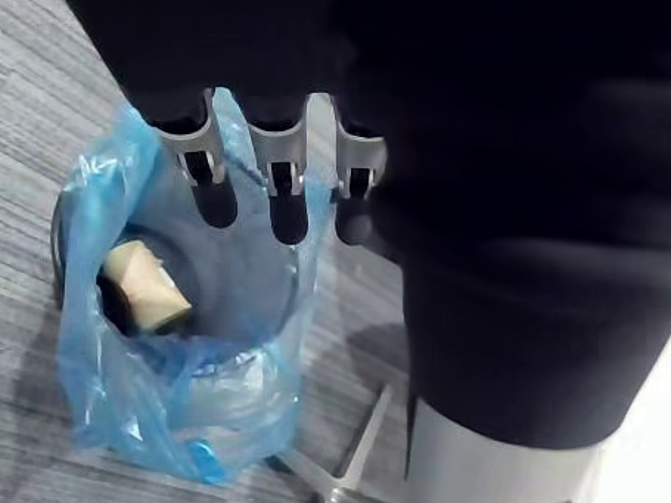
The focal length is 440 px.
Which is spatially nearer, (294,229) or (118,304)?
(294,229)

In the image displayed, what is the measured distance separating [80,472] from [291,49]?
2.052 feet

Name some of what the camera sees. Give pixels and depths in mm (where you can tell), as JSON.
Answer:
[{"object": "blue bag", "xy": [112, 401]}, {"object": "brown scrap", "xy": [145, 289], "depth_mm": 548}]

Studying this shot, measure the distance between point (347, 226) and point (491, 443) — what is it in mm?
95

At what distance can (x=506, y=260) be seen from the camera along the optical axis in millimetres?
66

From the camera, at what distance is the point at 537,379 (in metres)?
0.074

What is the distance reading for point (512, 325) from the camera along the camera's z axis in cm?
7.0

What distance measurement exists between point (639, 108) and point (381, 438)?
0.772 metres

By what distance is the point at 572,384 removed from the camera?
0.242 ft

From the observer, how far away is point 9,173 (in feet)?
1.813

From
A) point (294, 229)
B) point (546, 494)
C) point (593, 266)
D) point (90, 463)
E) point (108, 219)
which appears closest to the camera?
point (593, 266)

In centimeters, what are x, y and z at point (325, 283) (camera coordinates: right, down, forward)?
(-1.7, 5.6, 76.6)

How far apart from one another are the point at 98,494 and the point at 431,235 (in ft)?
2.081

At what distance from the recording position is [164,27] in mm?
72

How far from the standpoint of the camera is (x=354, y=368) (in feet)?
2.540

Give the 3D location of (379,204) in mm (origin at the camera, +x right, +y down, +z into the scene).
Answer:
(8, -9, 82)

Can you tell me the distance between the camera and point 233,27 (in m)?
0.070

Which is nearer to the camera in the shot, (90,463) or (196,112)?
(196,112)
